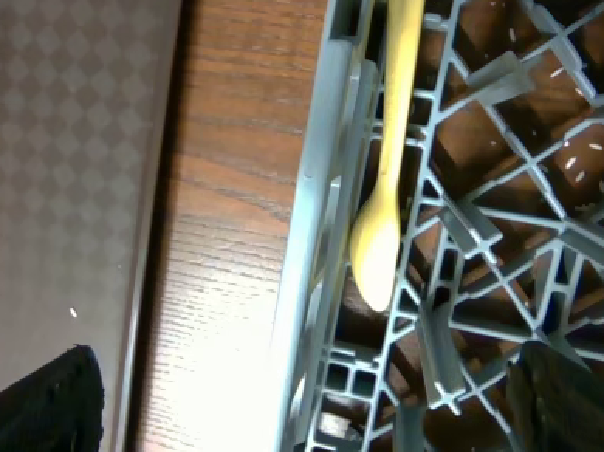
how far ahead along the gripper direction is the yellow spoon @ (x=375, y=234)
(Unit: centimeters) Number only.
12.3
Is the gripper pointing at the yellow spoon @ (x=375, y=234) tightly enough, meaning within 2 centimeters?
no
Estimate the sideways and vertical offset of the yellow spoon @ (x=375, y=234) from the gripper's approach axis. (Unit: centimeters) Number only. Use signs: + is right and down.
3.4, 3.3
